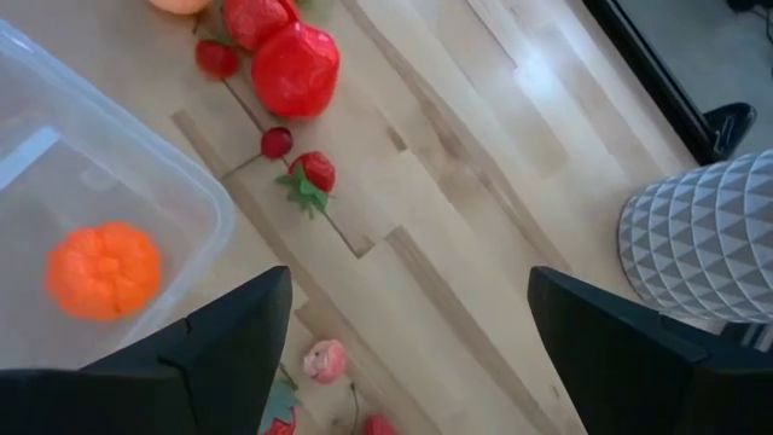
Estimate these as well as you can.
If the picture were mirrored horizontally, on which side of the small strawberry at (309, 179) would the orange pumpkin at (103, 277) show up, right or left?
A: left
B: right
B
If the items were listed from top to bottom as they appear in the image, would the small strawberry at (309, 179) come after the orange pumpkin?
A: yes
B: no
B
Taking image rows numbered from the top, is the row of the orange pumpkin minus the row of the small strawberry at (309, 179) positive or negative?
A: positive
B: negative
A
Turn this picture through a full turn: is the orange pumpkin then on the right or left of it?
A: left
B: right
A
